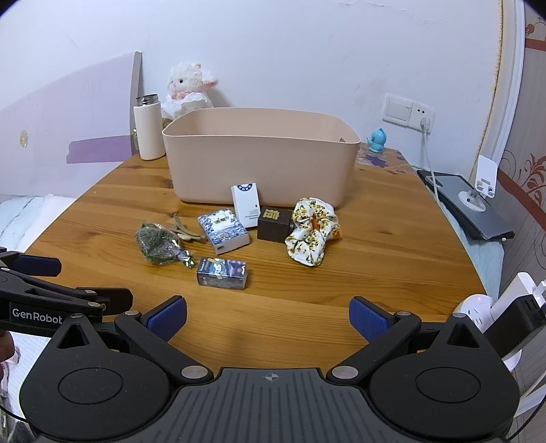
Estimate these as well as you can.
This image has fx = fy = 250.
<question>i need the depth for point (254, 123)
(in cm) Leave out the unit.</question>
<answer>48.6</answer>
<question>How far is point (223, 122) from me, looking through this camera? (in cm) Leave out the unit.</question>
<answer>48.3</answer>
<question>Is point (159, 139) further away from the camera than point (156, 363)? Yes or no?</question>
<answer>Yes.</answer>
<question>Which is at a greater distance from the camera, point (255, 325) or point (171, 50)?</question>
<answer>point (171, 50)</answer>
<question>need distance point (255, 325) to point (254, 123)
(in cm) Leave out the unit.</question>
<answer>40.7</answer>
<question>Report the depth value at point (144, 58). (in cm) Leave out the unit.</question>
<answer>61.6</answer>
